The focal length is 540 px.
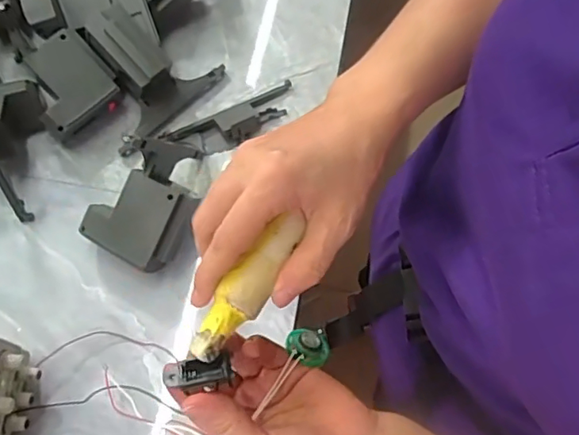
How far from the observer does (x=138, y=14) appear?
1.786 feet

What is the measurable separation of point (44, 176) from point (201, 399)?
1.124 ft

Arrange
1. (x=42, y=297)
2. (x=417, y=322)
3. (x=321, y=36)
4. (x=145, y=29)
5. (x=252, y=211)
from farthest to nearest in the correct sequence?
(x=321, y=36)
(x=145, y=29)
(x=42, y=297)
(x=417, y=322)
(x=252, y=211)

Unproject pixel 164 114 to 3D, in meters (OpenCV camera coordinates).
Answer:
(-0.125, -0.103, 0.544)

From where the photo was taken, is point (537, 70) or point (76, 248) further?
point (76, 248)

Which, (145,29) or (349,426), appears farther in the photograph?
(145,29)

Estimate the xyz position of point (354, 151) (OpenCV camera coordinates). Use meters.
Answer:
(0.033, -0.034, 0.276)

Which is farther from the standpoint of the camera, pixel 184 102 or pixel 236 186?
pixel 184 102

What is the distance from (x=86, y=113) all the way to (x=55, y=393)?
0.252m

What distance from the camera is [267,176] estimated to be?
0.259m

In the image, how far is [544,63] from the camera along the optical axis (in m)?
0.228

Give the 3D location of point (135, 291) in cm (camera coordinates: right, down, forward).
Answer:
(-13.8, 6.6, 48.7)

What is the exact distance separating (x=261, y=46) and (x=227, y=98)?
79 millimetres

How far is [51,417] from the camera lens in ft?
1.453

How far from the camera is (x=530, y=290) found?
0.736 feet

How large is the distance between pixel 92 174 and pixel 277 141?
313 mm

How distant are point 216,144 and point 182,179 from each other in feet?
0.160

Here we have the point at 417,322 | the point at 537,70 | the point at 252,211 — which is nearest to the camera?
the point at 537,70

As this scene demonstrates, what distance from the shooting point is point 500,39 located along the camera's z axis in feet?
0.852

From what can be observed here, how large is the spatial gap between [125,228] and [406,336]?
0.796ft

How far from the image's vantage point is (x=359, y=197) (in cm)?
27.9

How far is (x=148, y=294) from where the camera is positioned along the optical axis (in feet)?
1.594

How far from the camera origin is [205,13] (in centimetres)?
61.1
